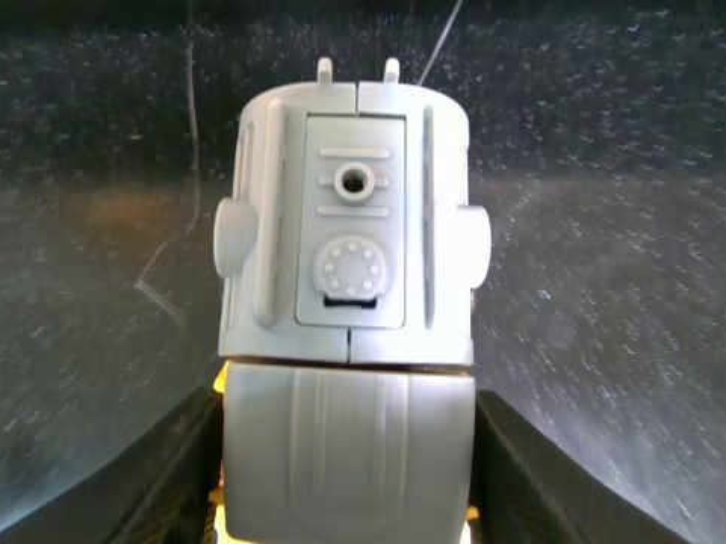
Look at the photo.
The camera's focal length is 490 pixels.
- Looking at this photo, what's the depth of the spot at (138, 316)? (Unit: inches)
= 6.9
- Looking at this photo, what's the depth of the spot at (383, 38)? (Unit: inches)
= 7.8
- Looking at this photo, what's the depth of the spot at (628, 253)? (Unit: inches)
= 7.2
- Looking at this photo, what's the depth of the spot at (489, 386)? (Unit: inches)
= 6.8
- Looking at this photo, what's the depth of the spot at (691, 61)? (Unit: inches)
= 7.8
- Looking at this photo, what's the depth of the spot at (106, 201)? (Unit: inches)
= 7.2
